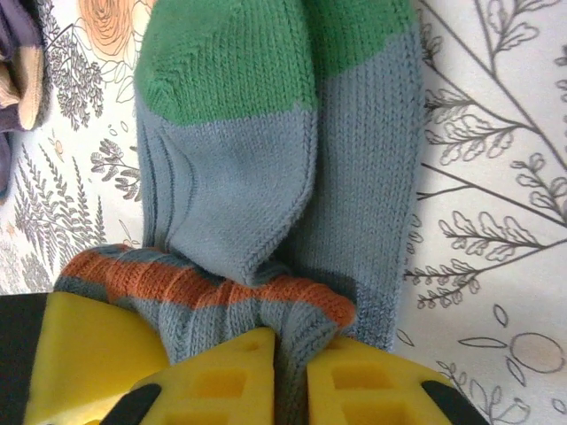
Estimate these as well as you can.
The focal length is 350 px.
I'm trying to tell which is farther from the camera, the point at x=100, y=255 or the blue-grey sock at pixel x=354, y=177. I'd go with the point at x=100, y=255.
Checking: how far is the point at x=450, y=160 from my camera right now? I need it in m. The depth is 0.071 m.
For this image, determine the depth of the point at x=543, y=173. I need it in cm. That's 6.2 cm.
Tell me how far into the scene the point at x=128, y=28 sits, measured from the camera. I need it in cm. That's 12.5 cm.
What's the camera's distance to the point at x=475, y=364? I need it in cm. Looks like 7.9 cm.
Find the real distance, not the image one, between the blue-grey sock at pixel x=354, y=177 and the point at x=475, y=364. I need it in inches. Somewhere around 2.0 in.
